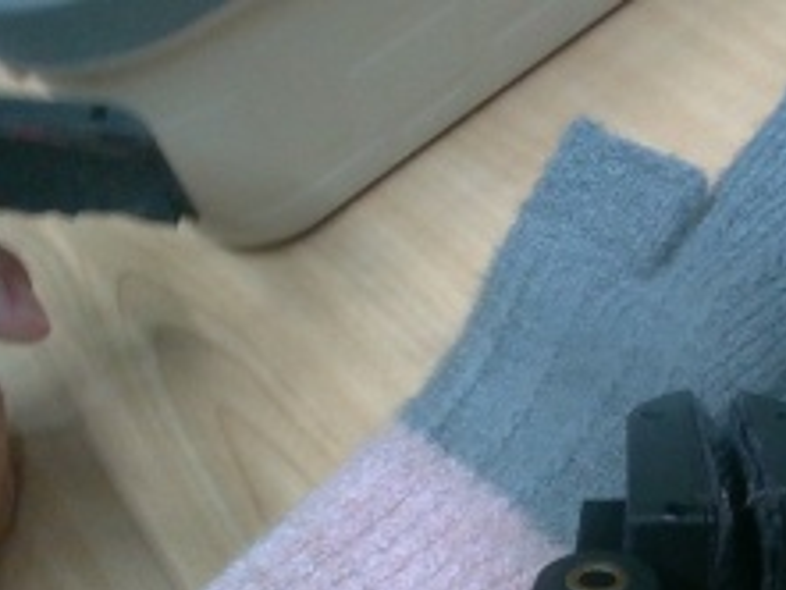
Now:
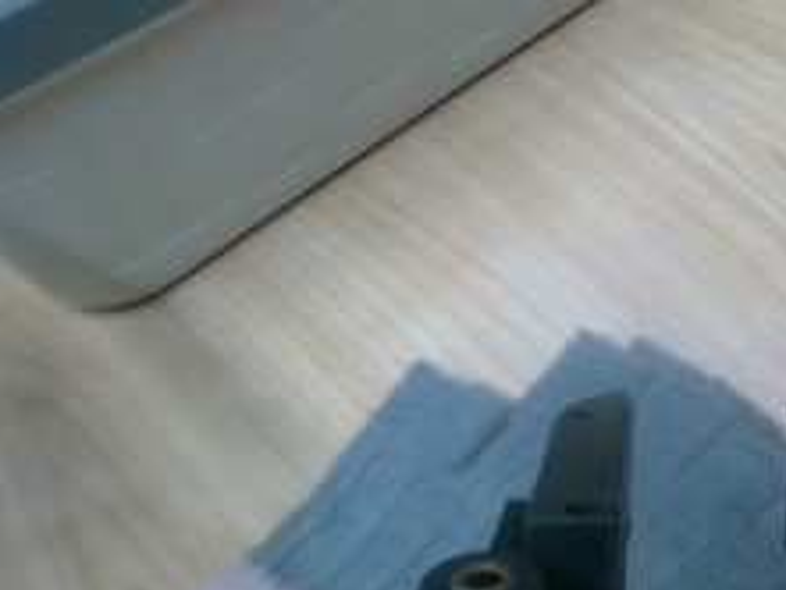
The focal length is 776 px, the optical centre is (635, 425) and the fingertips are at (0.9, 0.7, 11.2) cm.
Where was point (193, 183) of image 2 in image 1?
[349, 116]
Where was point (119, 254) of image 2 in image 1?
[276, 191]
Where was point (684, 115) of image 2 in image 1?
out of view
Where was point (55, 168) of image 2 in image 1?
[228, 99]
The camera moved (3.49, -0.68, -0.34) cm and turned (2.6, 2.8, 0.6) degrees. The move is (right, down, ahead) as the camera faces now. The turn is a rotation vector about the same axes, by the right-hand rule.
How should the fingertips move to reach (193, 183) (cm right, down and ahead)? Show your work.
In image 1: (349, 116)
Lens distortion: small
Without the rotation = (349, 116) rotated by (-2.6, -2.8, -0.6) degrees = (307, 154)
Parallax in x = 307 - 193 = 114 px
Pixels from centre = 307 - 635 = -328 px
Depth = (focal length * move right - pixels from centre * move ahead) / parallax = (776 * 3.49 - (-328) * (-0.34)) / 114 = (2708.24 - 111.52) / 114 = 2596.72 / 114 = 22.8 cm
Right of the camera = (x - centre x) * depth / focal length = (193 - 635) * 22.8 / 776 = -13.0 cm
Down from the camera = (y - centre y) * depth / focal length = (183 - 425) * 22.8 / 776 = -7.1 cm
Offset = (right, down, depth) - fingertips = (-13.0, -7.1, 22.8) - (0.9, 0.7, 11.2) = (-13.9, -7.8, 11.6) cm
Between the fingers? no
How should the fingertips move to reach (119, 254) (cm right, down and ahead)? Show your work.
In image 1: (276, 191)
Lens distortion: small
Without the rotation = (276, 191) rotated by (-2.6, -2.8, -0.6) degrees = (231, 228)
Parallax in x = 231 - 119 = 112 px
Pixels from centre = 231 - 635 = -404 px
Depth = (focal length * move right - pixels from centre * move ahead) / parallax = (776 * 3.49 - (-404) * (-0.34)) / 112 = (2708.24 - 137.36) / 112 = 2570.88 / 112 = 23.0 cm
Right of the camera ≈ -15.5 cm
Down from the camera ≈ -5.1 cm
Offset = (right, down, depth) - fingertips = (-15.5, -5.1, 23.0) - (0.9, 0.7, 11.2) = (-16.4, -5.8, 11.8) cm
Between the fingers? no
